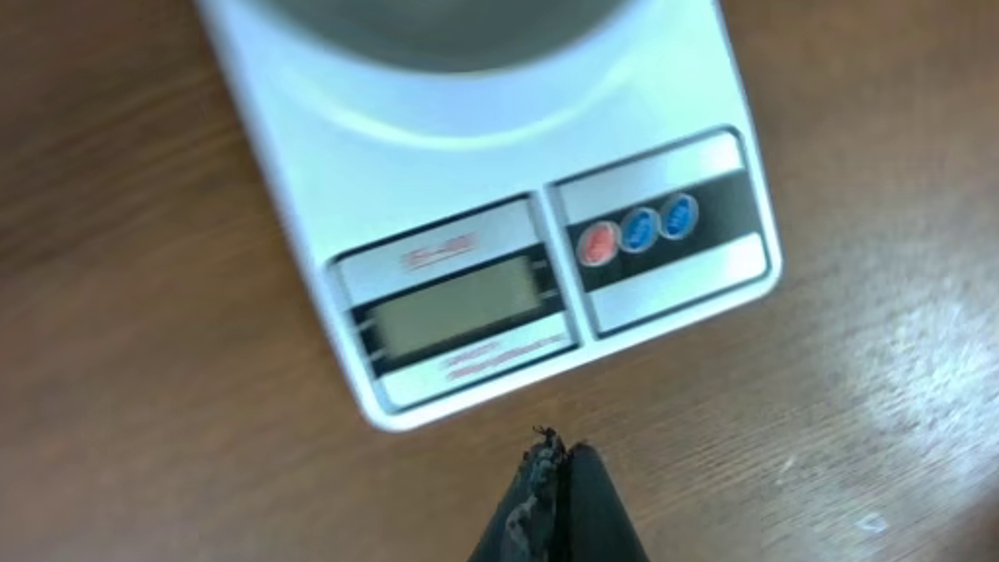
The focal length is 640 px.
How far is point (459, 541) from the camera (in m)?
0.227
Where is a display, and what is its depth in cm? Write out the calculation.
Position in the image: (484, 295)
Edges: (380, 333), (533, 280)
Apparent size = √((533 − 380)² + (333 − 280)²) = 162 px
True size ≈ 5.2 cm
Distance from the camera = focal length × true size ÷ apparent size = 640 × 5.2 ÷ 162 = 20.5 cm
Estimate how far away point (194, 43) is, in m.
0.208
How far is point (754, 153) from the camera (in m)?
0.220
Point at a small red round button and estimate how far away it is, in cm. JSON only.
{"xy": [598, 242], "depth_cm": 21.3}
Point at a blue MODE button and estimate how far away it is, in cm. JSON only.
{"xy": [679, 213], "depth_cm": 21.7}
